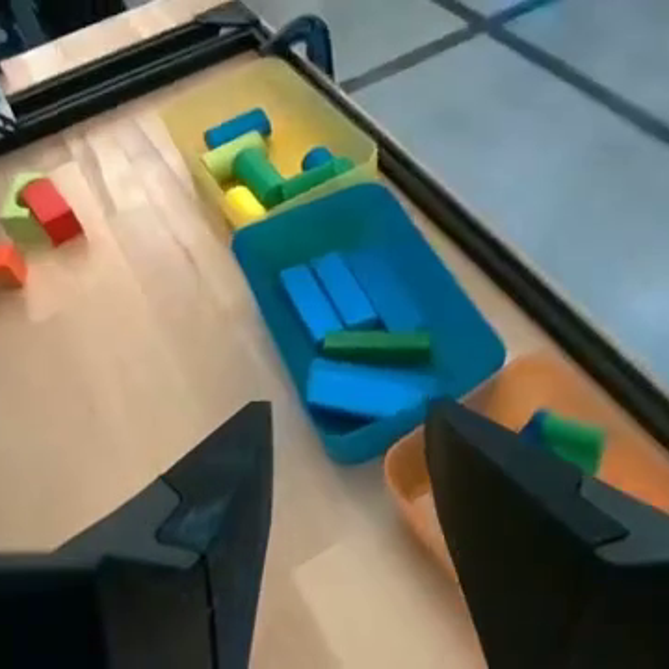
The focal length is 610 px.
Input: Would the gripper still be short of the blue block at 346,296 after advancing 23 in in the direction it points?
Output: no
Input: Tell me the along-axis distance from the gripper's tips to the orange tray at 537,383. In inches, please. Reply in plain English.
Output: The remaining forward travel before the fingers are even with the orange tray at 537,383 is 9.1 in.
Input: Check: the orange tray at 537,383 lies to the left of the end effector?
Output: no
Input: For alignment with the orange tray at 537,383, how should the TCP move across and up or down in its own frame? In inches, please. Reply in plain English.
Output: In the tool frame, pointing the fingers straight at the orange tray at 537,383 calls for a shift of 5.3 in right and 4.0 in down.
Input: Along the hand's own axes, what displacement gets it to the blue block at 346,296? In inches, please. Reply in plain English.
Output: In the end effector's own frame, reaching the blue block at 346,296 takes a move of 1.1 in right, 3.2 in down and 13.5 in forward.
